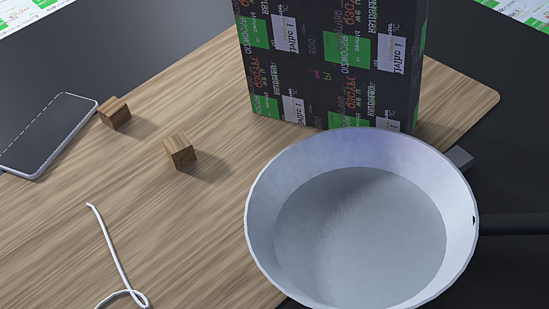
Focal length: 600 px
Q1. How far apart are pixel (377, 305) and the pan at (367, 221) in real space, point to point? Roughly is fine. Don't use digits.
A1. four inches

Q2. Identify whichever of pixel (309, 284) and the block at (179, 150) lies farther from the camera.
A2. the block at (179, 150)

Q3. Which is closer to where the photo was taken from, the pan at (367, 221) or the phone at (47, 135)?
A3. the pan

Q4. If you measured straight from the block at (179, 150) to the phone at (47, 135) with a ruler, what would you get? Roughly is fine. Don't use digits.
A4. eight inches

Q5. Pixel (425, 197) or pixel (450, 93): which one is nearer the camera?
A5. pixel (425, 197)

